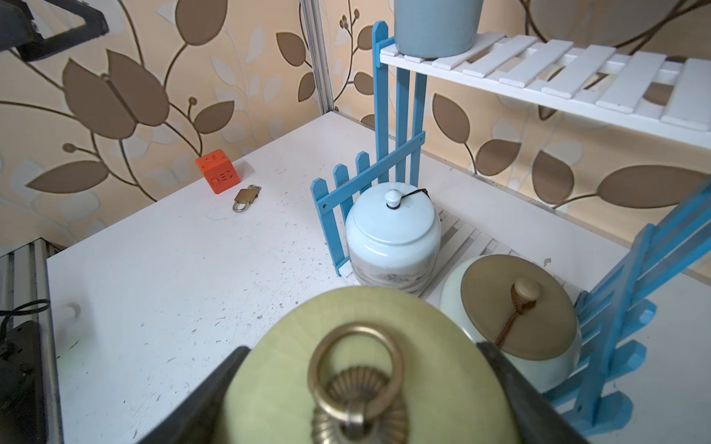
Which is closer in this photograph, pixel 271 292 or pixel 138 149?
pixel 271 292

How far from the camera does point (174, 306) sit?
41.0 cm

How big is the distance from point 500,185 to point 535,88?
0.371 m

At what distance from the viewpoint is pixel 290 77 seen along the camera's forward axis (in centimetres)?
74.9

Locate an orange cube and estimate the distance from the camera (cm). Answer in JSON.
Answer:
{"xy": [217, 170], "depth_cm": 55.7}

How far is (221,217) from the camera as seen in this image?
53.3 cm

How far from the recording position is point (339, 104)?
76.4 centimetres

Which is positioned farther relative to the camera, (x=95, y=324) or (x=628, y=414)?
(x=95, y=324)

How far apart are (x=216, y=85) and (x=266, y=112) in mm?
147

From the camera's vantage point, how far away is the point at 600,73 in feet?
0.647

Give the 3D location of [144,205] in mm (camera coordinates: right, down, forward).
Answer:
(-512, -38, 628)

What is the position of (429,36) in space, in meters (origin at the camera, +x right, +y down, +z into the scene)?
(0.065, -0.152, 0.220)

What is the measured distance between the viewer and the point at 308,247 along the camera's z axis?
0.461m

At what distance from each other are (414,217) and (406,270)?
0.189 ft

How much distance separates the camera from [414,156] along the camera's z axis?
417 mm

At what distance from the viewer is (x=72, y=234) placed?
555mm

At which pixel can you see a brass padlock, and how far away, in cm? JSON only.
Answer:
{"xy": [244, 197], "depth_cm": 56.0}

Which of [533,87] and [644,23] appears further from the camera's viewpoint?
[644,23]

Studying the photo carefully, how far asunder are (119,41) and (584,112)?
715 mm
